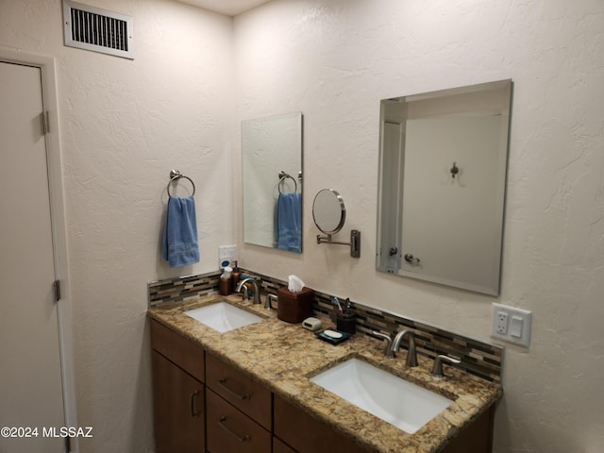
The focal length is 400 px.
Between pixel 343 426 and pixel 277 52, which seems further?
pixel 277 52

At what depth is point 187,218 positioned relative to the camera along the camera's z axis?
2.14 meters

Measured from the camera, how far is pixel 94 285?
1.95 m

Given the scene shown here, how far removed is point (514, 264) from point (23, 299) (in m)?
1.99

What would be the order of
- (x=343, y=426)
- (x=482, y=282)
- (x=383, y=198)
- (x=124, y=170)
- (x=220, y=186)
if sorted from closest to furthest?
(x=343, y=426)
(x=482, y=282)
(x=383, y=198)
(x=124, y=170)
(x=220, y=186)

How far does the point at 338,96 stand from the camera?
71.1 inches

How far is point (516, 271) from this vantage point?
52.0 inches

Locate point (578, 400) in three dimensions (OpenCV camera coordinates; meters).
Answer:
(0.84, 0.53, 1.22)

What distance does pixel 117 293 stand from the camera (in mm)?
2027

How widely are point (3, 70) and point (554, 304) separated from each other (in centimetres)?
222

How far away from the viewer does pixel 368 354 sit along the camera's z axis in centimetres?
158

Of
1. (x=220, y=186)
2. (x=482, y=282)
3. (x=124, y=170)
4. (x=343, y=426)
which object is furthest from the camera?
(x=220, y=186)

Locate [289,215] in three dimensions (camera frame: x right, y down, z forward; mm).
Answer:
(-67, -57, 2102)

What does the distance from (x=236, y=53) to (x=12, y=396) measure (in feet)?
6.71

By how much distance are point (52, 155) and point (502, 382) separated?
6.62ft

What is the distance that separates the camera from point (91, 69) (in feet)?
6.08

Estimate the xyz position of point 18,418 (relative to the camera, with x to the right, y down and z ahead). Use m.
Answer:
(-1.28, 0.87, 1.80)

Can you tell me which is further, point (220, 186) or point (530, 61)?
point (220, 186)

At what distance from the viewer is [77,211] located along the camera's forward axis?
187 centimetres

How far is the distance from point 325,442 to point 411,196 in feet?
3.05

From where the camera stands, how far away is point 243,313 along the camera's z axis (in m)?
2.18

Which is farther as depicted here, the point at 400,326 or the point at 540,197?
the point at 400,326

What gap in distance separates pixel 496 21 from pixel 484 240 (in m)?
0.72
